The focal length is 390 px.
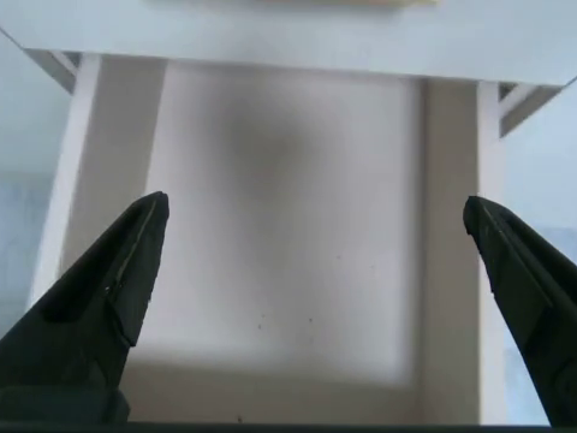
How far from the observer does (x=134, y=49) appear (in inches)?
11.18

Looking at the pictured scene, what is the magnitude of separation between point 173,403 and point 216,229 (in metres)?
0.17

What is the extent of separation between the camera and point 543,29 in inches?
8.73

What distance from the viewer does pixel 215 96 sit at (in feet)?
1.37

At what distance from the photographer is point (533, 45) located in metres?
0.24

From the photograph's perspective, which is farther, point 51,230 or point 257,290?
point 257,290

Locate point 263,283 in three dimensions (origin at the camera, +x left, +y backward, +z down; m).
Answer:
(0.025, -0.389, 0.066)

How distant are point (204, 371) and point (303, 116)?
0.28 m

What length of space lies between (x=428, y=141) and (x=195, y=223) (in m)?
0.26

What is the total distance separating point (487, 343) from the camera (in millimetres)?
254

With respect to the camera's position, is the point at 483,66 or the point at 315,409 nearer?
the point at 483,66

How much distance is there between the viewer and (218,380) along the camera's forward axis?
1.224 ft

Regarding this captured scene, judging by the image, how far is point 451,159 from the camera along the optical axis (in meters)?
0.34

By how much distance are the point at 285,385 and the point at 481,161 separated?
0.26 m

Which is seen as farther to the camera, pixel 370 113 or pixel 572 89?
pixel 370 113

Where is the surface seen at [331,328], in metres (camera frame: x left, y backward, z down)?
(-0.041, -0.377, 0.108)

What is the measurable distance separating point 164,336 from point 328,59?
0.964ft

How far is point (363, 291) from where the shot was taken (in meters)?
0.38

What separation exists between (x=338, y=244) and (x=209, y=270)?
5.18 inches

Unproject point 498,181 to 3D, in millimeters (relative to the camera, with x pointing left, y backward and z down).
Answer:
(-151, -280, -26)

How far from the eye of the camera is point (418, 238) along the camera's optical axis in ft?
1.27
